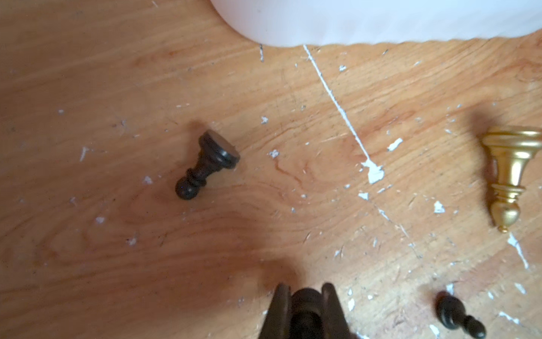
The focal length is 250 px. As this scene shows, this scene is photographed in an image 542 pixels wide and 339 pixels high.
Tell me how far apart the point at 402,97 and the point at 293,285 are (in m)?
0.12

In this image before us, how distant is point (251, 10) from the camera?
10.5cm

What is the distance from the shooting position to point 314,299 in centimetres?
9.3

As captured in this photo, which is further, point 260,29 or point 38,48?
point 38,48

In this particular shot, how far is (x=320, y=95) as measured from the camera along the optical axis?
14.1cm

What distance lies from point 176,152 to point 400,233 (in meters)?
0.13

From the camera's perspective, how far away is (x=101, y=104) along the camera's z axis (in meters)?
0.14

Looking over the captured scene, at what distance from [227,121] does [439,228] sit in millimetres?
132

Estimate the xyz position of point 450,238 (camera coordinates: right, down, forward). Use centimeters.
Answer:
(10.4, 3.8, 13.6)

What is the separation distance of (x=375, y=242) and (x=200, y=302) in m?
0.09

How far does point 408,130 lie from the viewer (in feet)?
0.46

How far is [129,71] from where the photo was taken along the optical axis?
14.1cm

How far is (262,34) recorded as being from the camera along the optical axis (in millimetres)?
124

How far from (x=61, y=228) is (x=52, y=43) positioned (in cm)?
8.7

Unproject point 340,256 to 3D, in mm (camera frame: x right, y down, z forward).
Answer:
(38, 43, 135)

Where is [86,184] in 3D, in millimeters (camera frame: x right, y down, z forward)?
(-88, 6, 136)

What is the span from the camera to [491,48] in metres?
0.14

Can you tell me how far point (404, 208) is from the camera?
0.14m

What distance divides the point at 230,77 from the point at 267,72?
0.02 metres

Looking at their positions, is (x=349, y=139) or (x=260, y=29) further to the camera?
(x=349, y=139)
